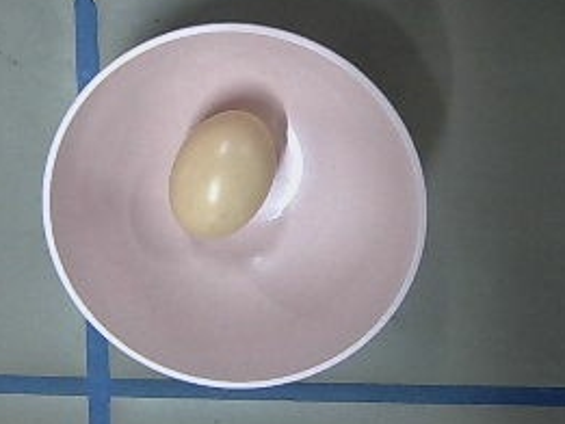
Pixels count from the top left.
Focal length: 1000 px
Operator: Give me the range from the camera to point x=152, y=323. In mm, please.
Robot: ~427 millimetres
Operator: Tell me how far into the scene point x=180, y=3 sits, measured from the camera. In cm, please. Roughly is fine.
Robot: ~44 centimetres
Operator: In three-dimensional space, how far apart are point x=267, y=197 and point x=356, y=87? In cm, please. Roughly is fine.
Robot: ~9 centimetres
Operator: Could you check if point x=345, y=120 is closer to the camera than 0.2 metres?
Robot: nope
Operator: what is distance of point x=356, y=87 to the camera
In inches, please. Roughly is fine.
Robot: ~15 inches
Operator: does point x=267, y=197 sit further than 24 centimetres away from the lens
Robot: yep
